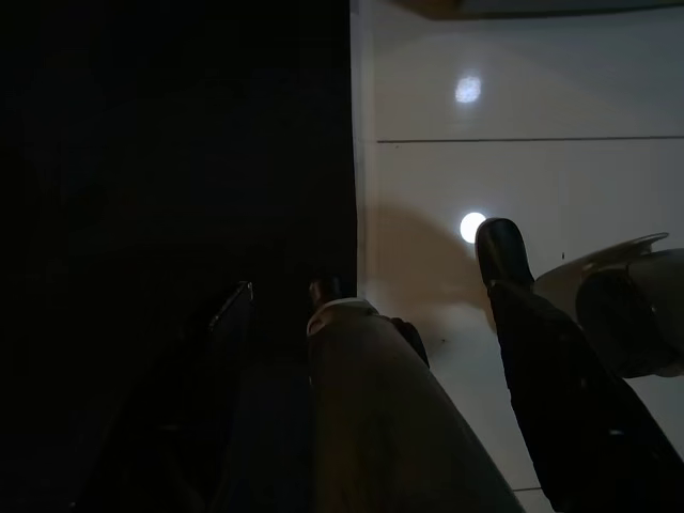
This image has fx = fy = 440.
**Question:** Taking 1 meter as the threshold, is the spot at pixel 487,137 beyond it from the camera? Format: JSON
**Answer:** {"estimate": false}

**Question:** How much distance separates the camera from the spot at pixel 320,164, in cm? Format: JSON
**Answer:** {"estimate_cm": 64.9}

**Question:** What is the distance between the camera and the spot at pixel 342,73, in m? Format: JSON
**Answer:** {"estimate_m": 0.638}

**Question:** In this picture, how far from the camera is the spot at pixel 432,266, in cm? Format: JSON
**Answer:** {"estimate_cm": 68.4}

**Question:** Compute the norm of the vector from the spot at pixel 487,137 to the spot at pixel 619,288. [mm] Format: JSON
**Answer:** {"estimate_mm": 432}

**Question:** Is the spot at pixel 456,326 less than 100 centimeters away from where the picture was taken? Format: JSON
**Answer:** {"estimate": true}

